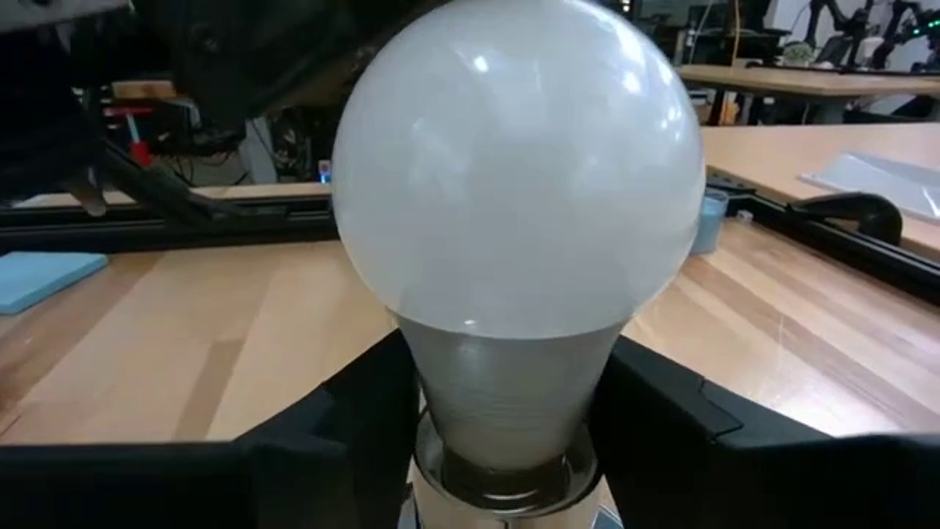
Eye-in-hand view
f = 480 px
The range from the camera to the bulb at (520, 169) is 5.3 centimeters.
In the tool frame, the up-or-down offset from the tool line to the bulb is 4.7 centimeters up.
